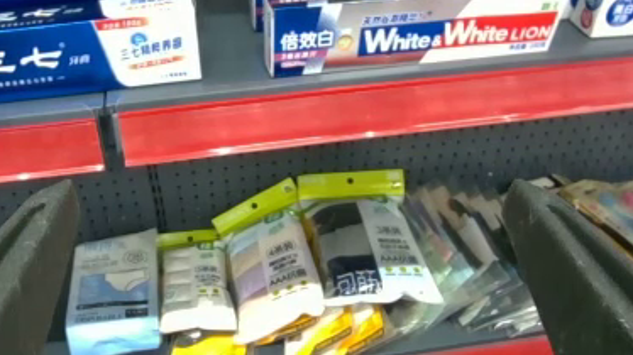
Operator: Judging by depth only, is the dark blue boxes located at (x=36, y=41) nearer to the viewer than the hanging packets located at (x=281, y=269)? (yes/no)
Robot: yes
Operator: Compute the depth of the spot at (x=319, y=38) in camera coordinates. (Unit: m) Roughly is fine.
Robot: approx. 0.42 meters
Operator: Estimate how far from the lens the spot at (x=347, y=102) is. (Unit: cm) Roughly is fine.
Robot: approx. 43 centimeters
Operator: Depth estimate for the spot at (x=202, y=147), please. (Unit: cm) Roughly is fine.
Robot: approx. 41 centimeters
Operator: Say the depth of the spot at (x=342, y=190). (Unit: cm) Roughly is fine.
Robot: approx. 86 centimeters
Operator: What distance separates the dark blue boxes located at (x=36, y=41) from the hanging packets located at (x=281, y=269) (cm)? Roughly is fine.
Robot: approx. 46 centimeters
